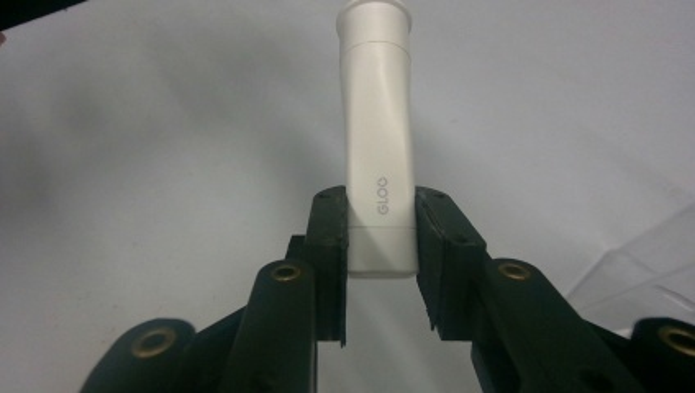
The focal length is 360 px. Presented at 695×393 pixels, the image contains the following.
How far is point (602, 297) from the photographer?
0.145m

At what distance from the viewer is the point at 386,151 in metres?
0.090

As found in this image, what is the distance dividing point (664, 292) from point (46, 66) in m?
0.359

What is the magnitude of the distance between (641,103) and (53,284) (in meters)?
0.308

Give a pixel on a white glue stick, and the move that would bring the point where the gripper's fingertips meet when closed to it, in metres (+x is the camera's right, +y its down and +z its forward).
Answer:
(377, 140), offset (-0.001, -0.021, -0.022)

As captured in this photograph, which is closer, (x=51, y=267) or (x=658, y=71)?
(x=51, y=267)

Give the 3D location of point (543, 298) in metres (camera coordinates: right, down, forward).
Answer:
(0.034, 0.018, 0.062)

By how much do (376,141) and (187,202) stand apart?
123 mm

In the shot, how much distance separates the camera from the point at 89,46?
23.8cm

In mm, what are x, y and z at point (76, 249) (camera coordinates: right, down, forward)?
(-127, 25, 166)

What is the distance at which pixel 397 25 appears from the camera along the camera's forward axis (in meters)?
0.094

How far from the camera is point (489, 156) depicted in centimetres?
18.1

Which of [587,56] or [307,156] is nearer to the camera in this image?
[307,156]

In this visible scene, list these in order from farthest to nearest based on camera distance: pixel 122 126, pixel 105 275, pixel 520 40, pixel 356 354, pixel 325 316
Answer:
pixel 520 40 > pixel 122 126 > pixel 105 275 > pixel 356 354 > pixel 325 316

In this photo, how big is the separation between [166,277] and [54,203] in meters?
0.078

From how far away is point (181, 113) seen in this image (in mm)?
205

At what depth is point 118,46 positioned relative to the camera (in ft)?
0.778

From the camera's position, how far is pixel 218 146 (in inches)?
7.56
